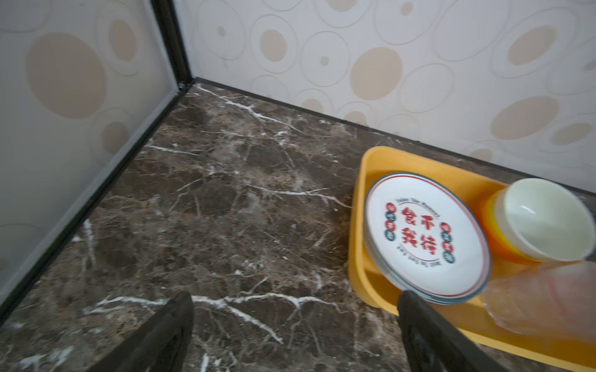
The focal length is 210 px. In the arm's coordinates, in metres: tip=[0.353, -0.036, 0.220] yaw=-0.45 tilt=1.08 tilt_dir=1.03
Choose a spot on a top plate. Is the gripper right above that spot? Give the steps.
Top plate: at (425, 233)
Going straight down, the gripper lands at: (265, 329)
Gap right in the picture ≈ 0.248 m
Gap up in the picture ≈ 0.122 m
Picture right, in the arm's axes = (cos(yaw), sin(yaw)) = (cos(-0.45), sin(-0.45)) = (0.900, -0.435)
Picture up, in the arm's axes = (-sin(yaw), cos(yaw)) = (0.435, 0.900)
Move = gap right × picture right + gap up × picture up = 0.248 × (0.900, -0.435) + 0.122 × (0.435, 0.900) = (0.276, 0.002) m
Target = tip + move = (0.353, -0.036) + (0.276, 0.002) = (0.629, -0.034) m
Distance to move = √(0.276² + 0.002²) = 0.276 m
Lined up (within 0.02 m)? 0.276 ≥ 0.02, so no
